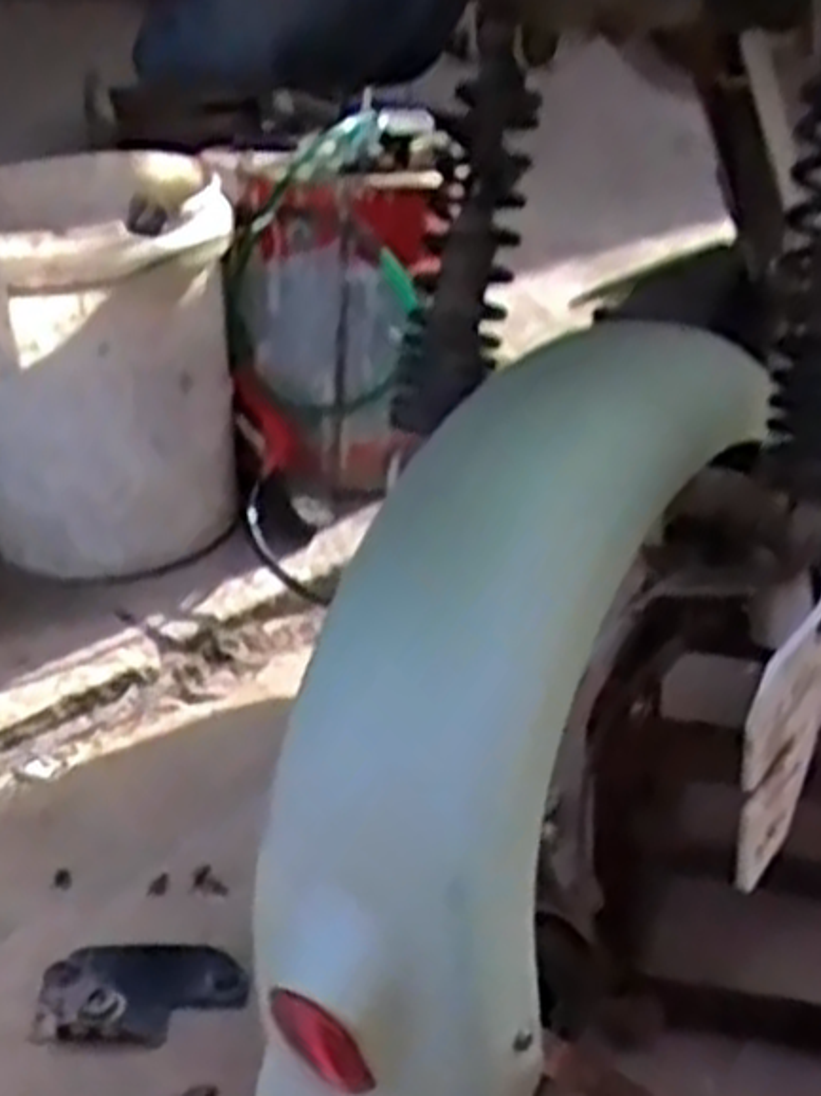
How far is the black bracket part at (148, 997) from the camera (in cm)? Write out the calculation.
Opposite edges: (39, 995), (248, 995)
Actual size: about 13.7 cm
Size in the image = 248 - 39 = 209 px
Focal length: about 1430 px
Depth = focal length * actual size / size in the image = 1430 * 13.7 / 209 = 93.7 cm
